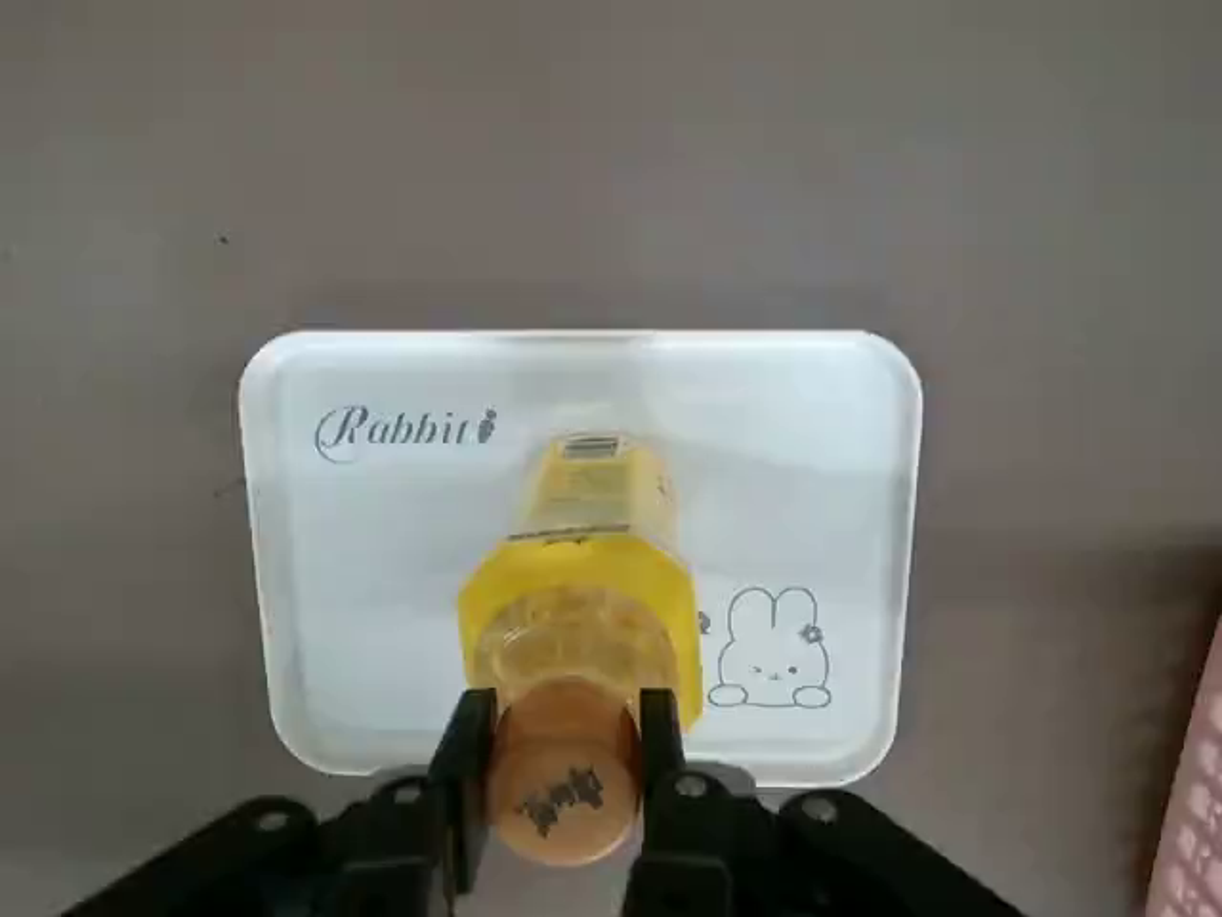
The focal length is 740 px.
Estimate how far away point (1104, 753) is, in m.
0.359
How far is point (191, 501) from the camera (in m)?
0.356
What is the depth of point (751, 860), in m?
0.097
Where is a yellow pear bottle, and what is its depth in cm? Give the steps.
Position in the image: (579, 610)
Endpoints: (467, 666), (697, 631)
Size in the image = √((697 − 467)² + (666 − 631)²) = 233 px
Actual size ≈ 5.8 cm
Depth = focal length × actual size ÷ size in the image = 740 × 5.8 ÷ 233 = 18.4 cm
